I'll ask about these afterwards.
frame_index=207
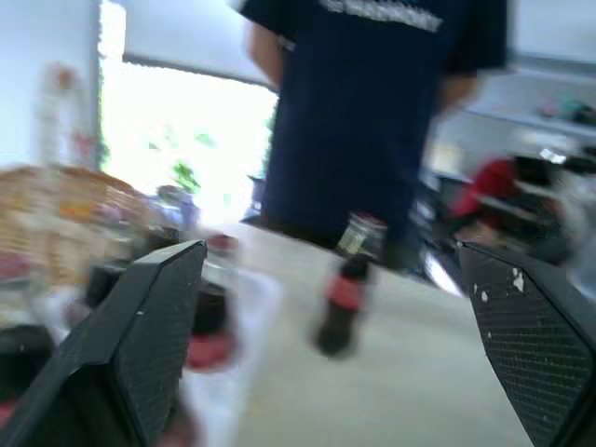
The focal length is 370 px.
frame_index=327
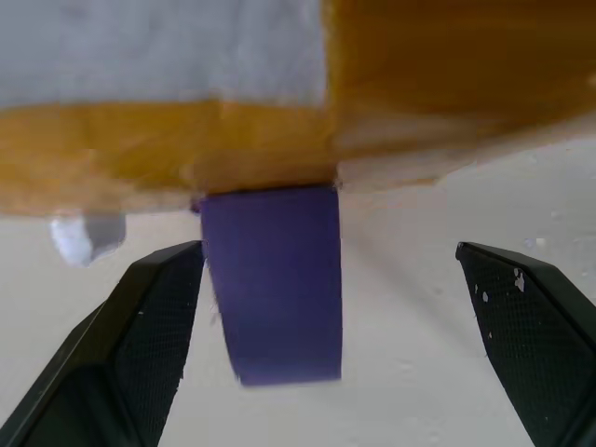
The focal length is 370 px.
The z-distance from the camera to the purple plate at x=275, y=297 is 3.4 inches.
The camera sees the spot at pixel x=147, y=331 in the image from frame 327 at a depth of 2.7 inches.
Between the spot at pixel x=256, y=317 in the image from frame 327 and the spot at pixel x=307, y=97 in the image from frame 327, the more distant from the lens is the spot at pixel x=256, y=317 in the image from frame 327.
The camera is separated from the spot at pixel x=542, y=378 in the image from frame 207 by 2.7 inches.
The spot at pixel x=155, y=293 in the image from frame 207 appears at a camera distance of 2.8 inches.
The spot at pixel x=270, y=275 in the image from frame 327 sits 3.3 inches from the camera.
